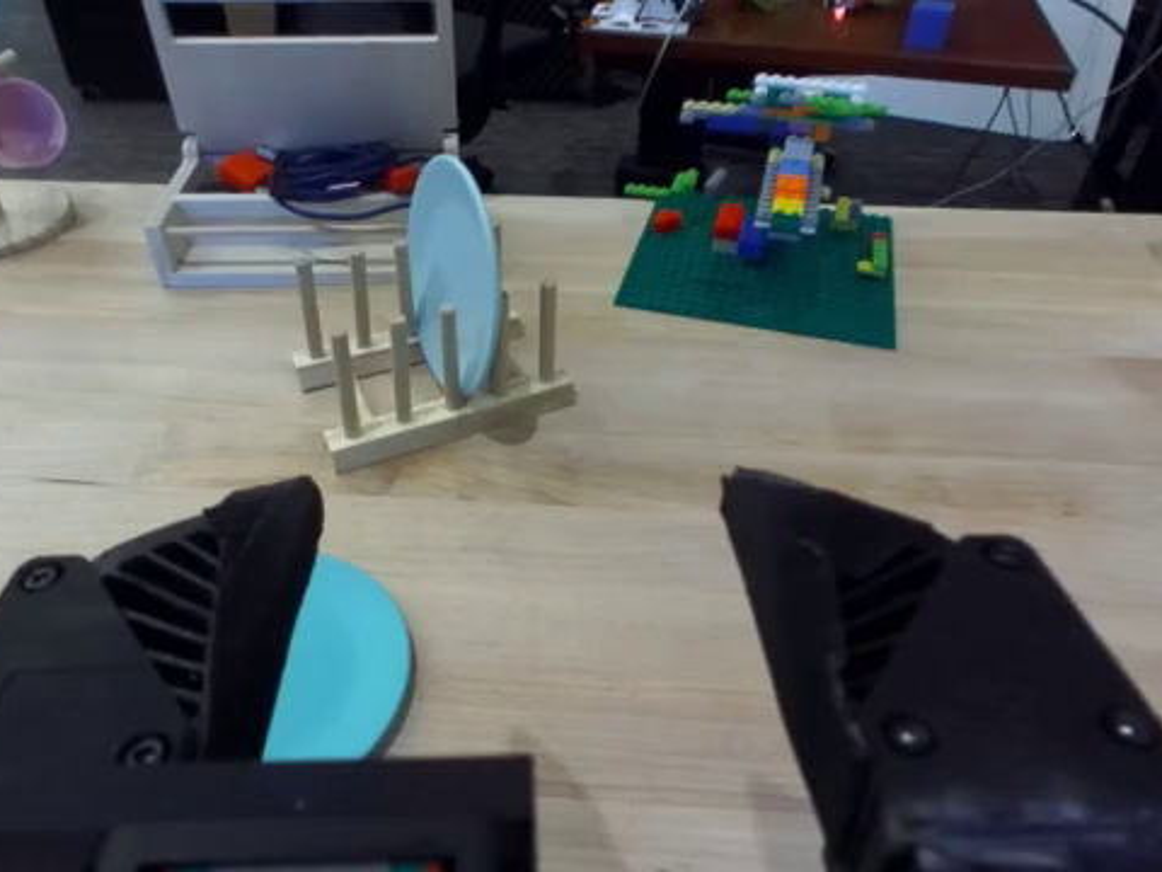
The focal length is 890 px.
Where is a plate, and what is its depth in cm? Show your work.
Position in the image: (453, 267)
Endpoints: (442, 155), (467, 396)
Span in the image = √((467 - 442)² + (396 - 155)²) = 242 px
Physical span ≈ 11.2 cm
Distance = focal length × physical span / span in the image = 890 × 11.2 / 242 = 41.2 cm
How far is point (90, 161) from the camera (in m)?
2.79
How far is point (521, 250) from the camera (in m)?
0.58
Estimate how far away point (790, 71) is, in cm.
125.7
